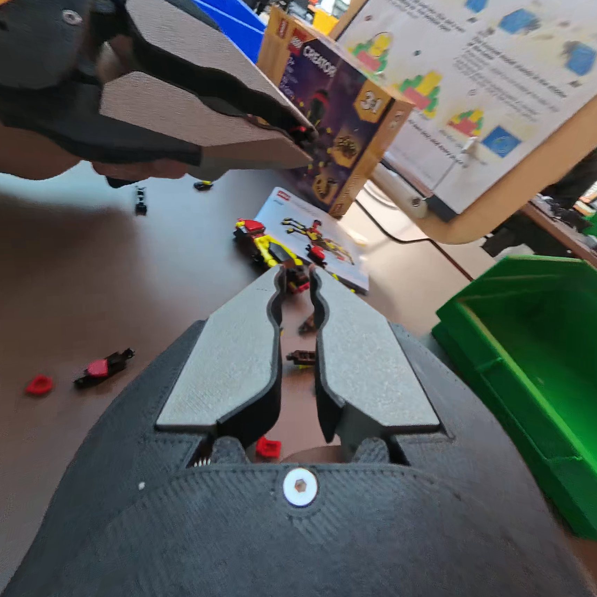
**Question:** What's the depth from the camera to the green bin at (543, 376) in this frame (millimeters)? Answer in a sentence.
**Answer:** From where the picture was taken, the green bin at (543, 376) is about 343 millimeters away.

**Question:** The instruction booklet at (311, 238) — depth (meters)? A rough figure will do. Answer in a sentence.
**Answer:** Looking through the camera, the instruction booklet at (311, 238) is about 0.30 meters away.

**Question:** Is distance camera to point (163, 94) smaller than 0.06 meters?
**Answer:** no

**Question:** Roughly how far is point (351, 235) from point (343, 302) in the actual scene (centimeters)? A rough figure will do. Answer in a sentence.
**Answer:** As the crow flies, point (351, 235) to point (343, 302) is 26 centimeters.

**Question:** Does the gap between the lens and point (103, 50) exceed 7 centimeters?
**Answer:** yes

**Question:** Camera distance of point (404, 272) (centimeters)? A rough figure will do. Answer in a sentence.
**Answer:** Point (404, 272) appears at a camera distance of 36 centimeters.

